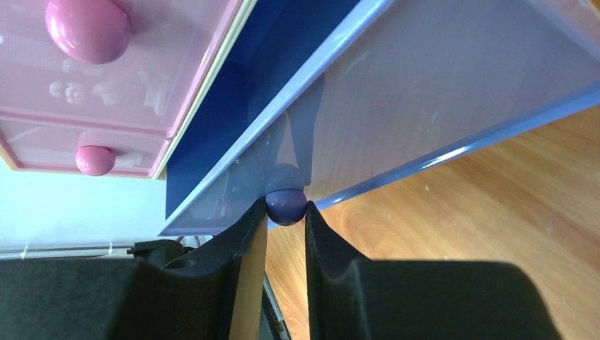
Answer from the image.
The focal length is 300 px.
the spot at (321, 120) observed depth:
8.5 cm
d(the pink drawers at (107, 93), the small purple knob at (286, 205)):
9.2 cm
camera-to-small purple knob at (286, 205) distance:
13.0 cm
depth at the spot at (229, 127):
25.1 cm
foreground pick, the spot at (165, 244) vs the pink drawers at (107, 93):
the pink drawers at (107, 93)
d(the spot at (321, 120), the spot at (131, 168)):
16.1 cm
